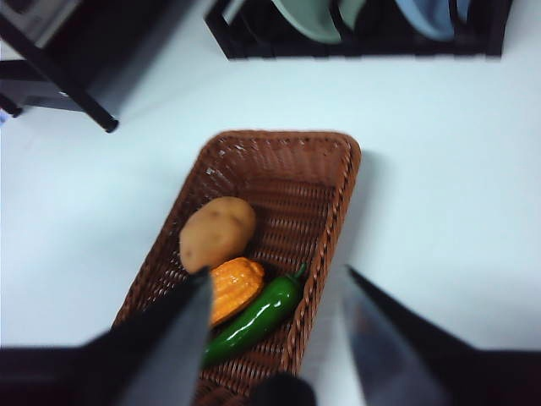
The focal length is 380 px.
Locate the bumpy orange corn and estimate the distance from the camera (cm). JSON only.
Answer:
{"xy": [232, 288], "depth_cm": 34.3}

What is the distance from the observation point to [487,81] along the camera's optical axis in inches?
16.79

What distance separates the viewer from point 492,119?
1.314 ft

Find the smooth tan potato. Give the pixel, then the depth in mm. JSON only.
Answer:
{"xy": [217, 233], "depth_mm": 367}

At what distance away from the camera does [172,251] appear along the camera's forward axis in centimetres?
40.9

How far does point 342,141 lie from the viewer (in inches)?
14.60

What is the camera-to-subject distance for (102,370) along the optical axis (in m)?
0.060

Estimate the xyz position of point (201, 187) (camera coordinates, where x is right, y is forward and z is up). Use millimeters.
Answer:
(-86, 434, 17)

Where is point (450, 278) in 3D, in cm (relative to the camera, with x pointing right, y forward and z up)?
(15.3, 33.7, -6.8)

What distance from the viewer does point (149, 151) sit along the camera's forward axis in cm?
59.3

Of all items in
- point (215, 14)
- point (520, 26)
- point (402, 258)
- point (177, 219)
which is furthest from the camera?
point (215, 14)

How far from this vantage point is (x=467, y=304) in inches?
12.67

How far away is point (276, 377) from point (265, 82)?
1.587ft

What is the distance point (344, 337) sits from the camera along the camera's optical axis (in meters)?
0.345

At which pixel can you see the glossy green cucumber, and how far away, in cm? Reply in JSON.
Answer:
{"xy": [254, 320], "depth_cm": 33.6}

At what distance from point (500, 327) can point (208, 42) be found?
62.2cm

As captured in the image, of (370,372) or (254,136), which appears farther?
(254,136)

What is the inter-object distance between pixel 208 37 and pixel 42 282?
48.6cm

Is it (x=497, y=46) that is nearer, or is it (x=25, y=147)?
(x=497, y=46)

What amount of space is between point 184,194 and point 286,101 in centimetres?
21.1
